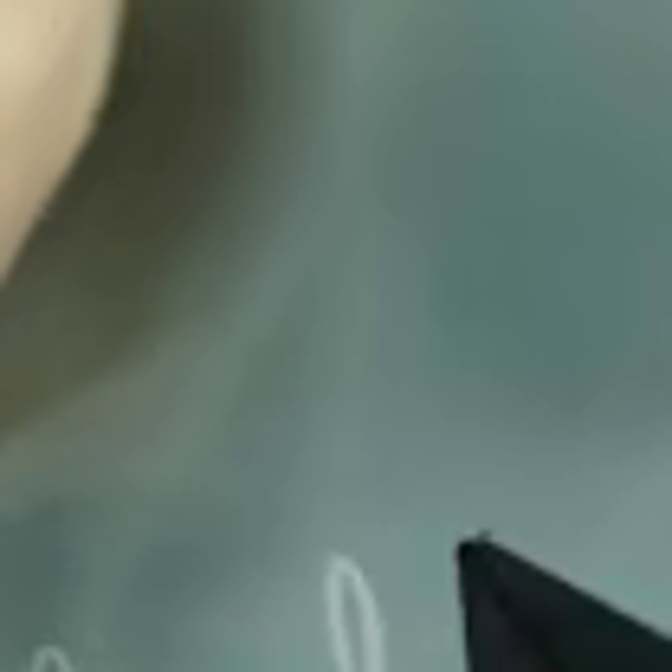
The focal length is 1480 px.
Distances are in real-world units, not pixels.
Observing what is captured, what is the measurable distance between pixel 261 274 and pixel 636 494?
0.060 meters

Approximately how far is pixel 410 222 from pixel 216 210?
3.1 cm

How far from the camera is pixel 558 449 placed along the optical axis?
0.675 ft

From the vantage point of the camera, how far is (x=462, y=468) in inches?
8.42

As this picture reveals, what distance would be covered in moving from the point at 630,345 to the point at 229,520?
0.074 meters

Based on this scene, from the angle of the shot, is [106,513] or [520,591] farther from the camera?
[106,513]

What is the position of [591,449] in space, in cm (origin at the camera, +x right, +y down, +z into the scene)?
(3.4, 1.5, 20.3)

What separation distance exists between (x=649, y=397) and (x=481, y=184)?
35mm

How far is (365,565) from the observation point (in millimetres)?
228

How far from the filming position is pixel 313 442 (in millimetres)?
224

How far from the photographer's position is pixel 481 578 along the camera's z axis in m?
0.189

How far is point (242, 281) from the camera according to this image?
0.718ft

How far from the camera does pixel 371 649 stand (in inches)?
9.18

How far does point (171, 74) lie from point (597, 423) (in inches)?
3.02

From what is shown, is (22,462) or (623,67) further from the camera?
(22,462)

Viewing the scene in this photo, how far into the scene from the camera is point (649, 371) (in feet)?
0.641

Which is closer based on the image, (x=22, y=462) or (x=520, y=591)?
(x=520, y=591)

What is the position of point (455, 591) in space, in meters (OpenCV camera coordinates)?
(0.017, 0.037, 0.222)

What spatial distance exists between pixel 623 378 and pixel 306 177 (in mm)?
50

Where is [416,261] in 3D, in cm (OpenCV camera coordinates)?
(1.1, -1.0, 20.5)

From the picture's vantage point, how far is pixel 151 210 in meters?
0.222
